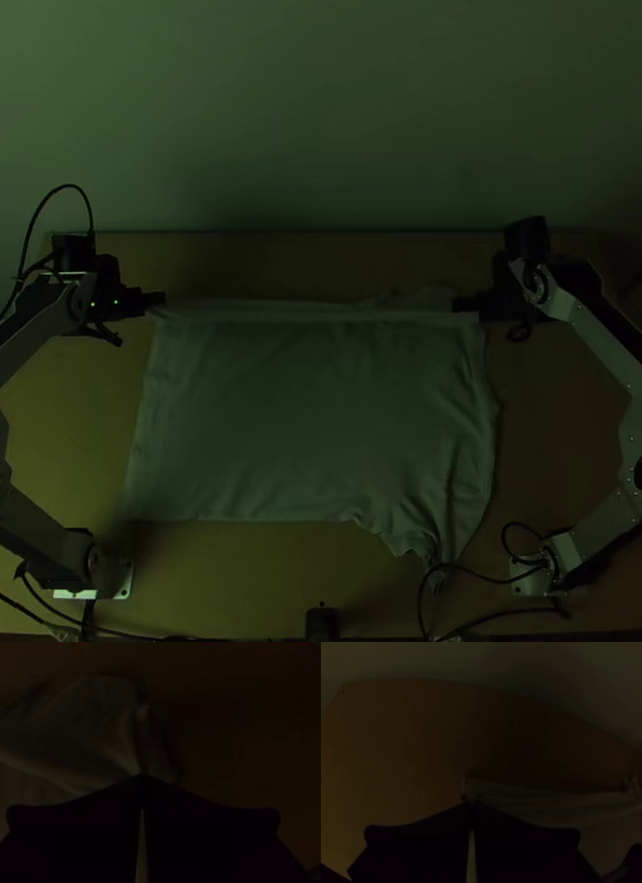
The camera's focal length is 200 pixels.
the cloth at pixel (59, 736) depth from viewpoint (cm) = 17
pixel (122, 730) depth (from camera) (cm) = 17
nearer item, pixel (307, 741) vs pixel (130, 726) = pixel (130, 726)
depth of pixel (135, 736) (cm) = 17
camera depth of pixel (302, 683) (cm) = 23
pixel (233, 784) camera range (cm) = 21
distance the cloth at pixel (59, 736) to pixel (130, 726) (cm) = 7
